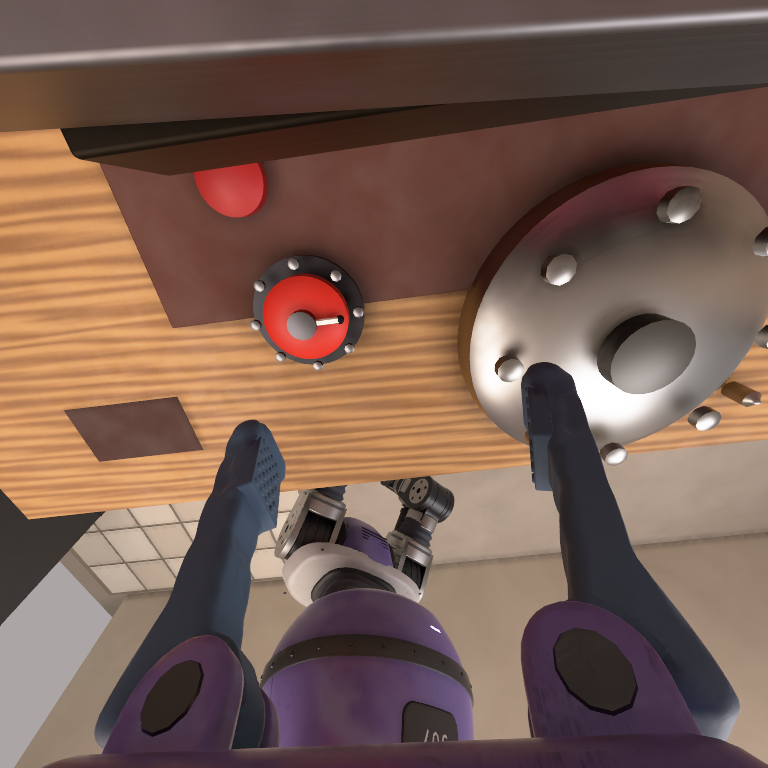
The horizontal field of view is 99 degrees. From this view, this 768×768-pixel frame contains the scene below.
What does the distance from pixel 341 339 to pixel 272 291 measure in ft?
0.246

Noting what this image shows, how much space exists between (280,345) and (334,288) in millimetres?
76

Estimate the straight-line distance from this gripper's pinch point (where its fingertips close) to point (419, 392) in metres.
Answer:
0.256

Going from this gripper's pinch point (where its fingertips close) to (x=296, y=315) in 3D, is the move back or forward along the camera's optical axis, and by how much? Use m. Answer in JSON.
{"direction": "forward", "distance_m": 0.149}

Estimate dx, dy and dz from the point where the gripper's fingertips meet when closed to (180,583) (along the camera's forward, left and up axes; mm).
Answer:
(-60, 51, -31)

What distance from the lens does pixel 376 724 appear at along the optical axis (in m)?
0.474

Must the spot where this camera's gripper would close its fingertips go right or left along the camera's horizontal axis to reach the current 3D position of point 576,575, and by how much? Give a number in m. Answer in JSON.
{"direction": "right", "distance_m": 0.030}

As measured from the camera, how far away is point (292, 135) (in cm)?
10.3

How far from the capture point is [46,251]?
30.8cm

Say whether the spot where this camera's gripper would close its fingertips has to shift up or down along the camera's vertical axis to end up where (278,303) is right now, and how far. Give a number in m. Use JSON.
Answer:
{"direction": "up", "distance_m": 0.088}

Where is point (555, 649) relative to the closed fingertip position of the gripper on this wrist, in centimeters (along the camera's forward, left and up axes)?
(-8.9, -2.0, -2.2)

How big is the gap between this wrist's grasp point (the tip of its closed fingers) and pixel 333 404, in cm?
26.7

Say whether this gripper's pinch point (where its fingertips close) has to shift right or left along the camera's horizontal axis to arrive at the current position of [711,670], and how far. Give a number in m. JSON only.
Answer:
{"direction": "right", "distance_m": 0.039}

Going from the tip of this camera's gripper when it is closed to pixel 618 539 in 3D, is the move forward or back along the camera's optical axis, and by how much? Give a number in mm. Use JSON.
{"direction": "back", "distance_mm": 75}

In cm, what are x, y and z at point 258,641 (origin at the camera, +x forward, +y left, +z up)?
(156.4, 60.5, -124.2)

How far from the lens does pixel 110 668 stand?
1.541 metres

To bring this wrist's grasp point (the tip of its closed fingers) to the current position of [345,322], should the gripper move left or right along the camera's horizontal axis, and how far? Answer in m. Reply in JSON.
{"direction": "left", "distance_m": 0.040}

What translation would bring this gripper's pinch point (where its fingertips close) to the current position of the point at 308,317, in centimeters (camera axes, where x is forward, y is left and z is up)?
(15.0, 7.0, 7.4)

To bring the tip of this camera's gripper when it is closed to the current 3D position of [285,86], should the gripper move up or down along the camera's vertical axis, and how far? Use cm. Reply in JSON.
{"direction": "up", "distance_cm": 8.2}

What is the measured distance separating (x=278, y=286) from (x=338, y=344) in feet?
0.245
